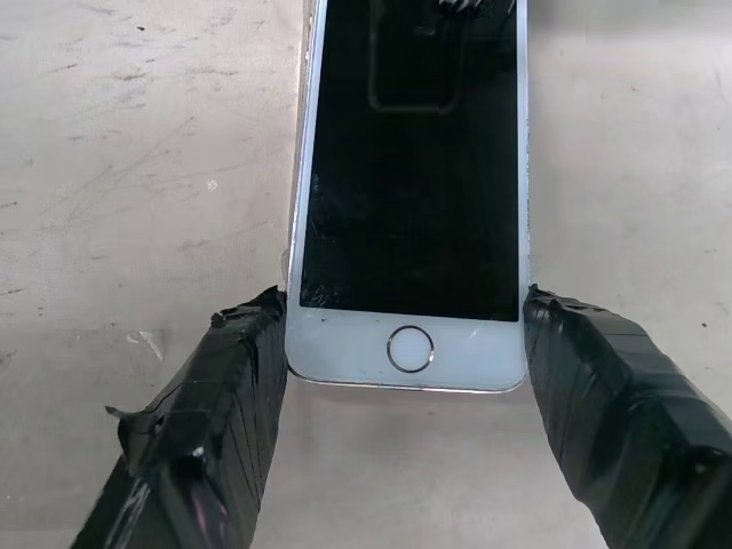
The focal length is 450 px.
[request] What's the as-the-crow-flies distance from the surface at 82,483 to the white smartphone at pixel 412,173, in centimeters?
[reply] 10.3 cm
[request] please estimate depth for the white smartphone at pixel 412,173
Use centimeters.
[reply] 10.5 cm
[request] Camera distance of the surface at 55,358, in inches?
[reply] 4.2 in
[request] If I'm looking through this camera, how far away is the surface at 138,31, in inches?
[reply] 4.7 in
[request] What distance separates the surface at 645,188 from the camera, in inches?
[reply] 5.0 in
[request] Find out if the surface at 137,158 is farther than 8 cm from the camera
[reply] Yes
